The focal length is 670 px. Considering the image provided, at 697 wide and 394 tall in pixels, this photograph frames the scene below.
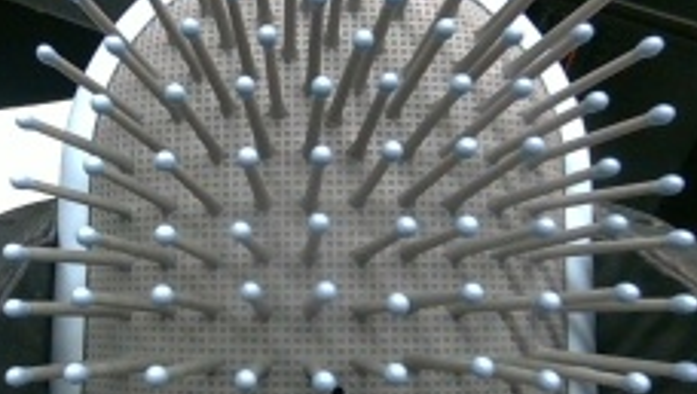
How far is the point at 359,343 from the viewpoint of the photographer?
0.265 ft

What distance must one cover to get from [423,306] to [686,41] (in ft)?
3.719

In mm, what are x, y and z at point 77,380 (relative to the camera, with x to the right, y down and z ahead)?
(-30, 20, 69)

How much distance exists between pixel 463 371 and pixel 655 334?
25 mm

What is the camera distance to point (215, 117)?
0.084 meters

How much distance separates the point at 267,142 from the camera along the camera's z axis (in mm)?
81

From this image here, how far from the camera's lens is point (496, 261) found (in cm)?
8.6

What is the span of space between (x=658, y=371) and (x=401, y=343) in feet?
0.090

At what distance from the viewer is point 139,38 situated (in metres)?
0.089

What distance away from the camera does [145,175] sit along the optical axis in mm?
82

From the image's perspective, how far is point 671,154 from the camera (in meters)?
1.623

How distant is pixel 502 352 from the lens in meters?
0.084

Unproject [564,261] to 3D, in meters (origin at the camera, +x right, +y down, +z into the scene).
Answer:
(0.027, 0.008, 0.089)

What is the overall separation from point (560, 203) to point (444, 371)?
0.026m

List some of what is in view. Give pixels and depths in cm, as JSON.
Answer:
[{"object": "brush", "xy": [319, 236], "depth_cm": 7.6}]
